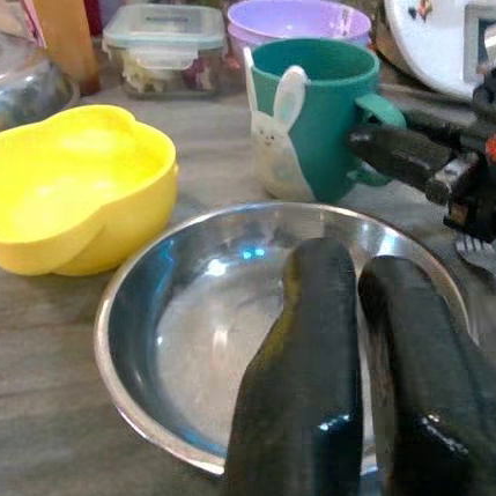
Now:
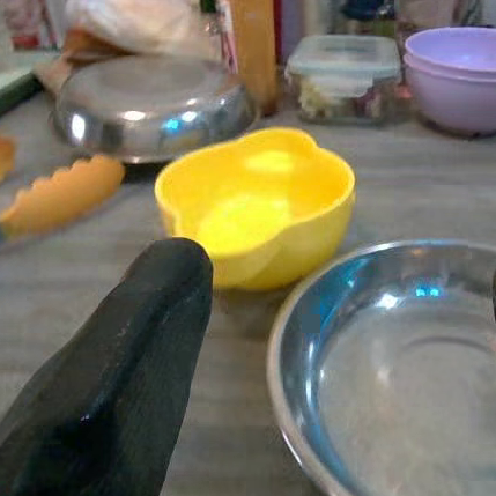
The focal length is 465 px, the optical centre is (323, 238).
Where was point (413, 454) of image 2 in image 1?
hidden
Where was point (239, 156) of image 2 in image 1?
[49, 137]
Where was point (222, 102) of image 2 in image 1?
[28, 79]
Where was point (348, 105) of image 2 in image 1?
[177, 78]
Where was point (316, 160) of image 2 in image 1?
[136, 135]
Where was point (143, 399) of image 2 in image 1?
on the gripper
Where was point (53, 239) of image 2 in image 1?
out of view
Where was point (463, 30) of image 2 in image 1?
[282, 0]
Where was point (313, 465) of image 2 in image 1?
[145, 424]
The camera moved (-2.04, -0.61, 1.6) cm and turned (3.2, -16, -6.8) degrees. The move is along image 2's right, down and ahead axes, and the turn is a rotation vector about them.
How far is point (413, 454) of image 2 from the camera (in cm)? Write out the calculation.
In image 1: hidden, so can't triangulate
Estimated depth ≈ 18.6 cm
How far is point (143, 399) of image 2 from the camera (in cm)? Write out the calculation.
In image 1: it moves with the camera, so can't triangulate
Estimated depth ≈ 6.5 cm
